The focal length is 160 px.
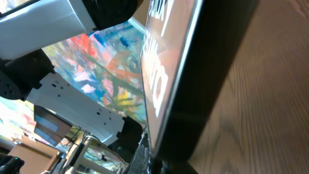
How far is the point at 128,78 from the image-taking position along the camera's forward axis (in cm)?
108.2

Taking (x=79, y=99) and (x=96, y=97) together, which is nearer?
(x=79, y=99)

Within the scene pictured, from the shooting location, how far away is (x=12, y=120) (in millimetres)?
2364

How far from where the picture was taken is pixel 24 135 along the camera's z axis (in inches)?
107.67

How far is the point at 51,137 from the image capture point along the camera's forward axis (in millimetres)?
1962

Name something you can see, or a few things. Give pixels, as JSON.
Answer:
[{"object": "phone", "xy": [212, 72]}]

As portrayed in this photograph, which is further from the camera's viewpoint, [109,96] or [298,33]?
[109,96]

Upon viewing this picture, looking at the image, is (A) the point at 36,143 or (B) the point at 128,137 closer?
(B) the point at 128,137

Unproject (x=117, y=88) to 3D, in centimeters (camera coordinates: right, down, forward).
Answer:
(-26.5, 1.8, 118.5)

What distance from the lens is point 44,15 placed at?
0.19 meters

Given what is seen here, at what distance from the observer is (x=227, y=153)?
0.30 metres

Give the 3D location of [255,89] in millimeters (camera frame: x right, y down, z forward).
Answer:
(220, 7, 334)

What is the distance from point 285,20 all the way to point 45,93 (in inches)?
21.91

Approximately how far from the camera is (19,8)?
0.20 meters

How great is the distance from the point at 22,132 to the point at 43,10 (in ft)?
10.98

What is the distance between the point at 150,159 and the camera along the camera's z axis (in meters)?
0.07

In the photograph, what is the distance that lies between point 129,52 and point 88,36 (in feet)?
0.82

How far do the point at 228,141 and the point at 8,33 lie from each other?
0.41 meters
